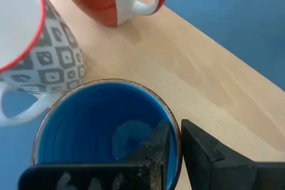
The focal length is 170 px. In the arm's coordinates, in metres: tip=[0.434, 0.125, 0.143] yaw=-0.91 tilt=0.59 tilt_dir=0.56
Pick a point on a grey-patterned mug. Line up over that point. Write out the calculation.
Grey-patterned mug: at (26, 52)
Where the gripper would land: (163, 131)
Gap right in the image ≈ -0.094 m
Gap up in the image ≈ 0.044 m
Image right, in the arm's axes = (cos(yaw), sin(yaw)) = (cos(-0.91), sin(-0.91)) = (0.614, -0.790)
Image up, in the arm's axes = (-sin(yaw), cos(yaw)) = (0.790, 0.614)
Move = gap right × image right + gap up × image up = -0.094 × (0.614, -0.790) + 0.044 × (0.790, 0.614) = (-0.023, 0.101) m
Target = tip + move = (0.434, 0.125) + (-0.023, 0.101) = (0.411, 0.226) m
Length of the move = √((-0.023)² + 0.101²) = 0.104 m
Lined up before the move (within 0.02 m)? 0.104 ≥ 0.02, so no
